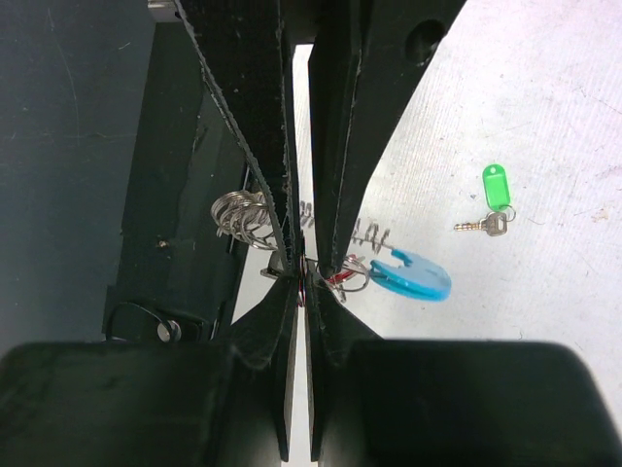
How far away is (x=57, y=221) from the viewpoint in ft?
1.538

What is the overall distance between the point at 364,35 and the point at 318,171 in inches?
1.75

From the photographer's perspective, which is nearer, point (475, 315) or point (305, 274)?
point (305, 274)

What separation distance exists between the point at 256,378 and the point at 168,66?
45.7 cm

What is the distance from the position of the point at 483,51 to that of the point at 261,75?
0.386 metres

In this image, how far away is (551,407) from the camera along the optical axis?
0.030 m

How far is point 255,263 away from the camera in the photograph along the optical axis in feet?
1.454

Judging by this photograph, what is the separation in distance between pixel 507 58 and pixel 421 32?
0.375 metres

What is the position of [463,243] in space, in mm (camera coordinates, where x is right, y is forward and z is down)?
(165, 409, 12)

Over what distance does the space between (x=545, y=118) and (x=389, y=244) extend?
0.202m

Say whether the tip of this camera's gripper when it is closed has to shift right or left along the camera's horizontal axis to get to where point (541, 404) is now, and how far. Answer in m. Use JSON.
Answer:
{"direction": "right", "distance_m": 0.021}

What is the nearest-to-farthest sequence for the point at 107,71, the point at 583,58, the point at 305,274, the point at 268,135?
the point at 268,135
the point at 305,274
the point at 583,58
the point at 107,71

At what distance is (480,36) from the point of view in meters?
0.381

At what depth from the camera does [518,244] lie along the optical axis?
401 mm

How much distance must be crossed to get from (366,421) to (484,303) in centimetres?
42.6

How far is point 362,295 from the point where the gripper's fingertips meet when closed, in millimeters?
293

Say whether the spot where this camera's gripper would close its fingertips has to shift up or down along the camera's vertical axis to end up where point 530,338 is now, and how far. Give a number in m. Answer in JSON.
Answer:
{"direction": "down", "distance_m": 0.096}

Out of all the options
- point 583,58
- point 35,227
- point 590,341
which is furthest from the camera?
point 35,227

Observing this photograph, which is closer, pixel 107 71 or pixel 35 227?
pixel 107 71

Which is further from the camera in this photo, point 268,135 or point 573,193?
point 573,193

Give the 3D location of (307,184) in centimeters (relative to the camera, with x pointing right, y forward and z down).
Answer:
(-0.1, 42.1, -5.2)

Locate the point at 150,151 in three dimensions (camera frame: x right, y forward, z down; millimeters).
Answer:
(-184, 441, -93)

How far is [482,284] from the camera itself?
411 millimetres

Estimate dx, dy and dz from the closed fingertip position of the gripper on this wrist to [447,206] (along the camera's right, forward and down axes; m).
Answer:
(0.150, 0.257, -0.046)

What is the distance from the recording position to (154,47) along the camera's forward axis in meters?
0.424

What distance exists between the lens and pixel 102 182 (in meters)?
0.454

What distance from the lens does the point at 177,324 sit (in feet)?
1.492
